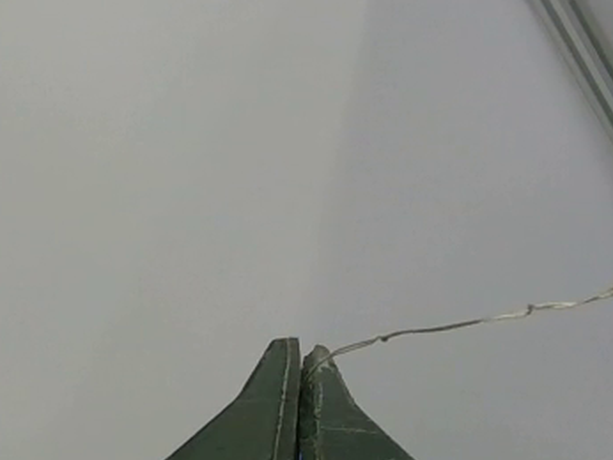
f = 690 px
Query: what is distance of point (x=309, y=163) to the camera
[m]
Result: Approximately 0.597 m.
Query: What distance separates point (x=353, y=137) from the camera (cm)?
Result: Approximately 61.6 cm.
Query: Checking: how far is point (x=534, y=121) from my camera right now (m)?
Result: Approximately 0.694 m.
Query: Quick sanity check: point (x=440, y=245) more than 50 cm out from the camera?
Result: Yep.
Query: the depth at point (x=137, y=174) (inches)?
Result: Approximately 21.2 in.
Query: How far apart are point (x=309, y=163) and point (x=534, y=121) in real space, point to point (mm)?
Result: Approximately 248 mm.
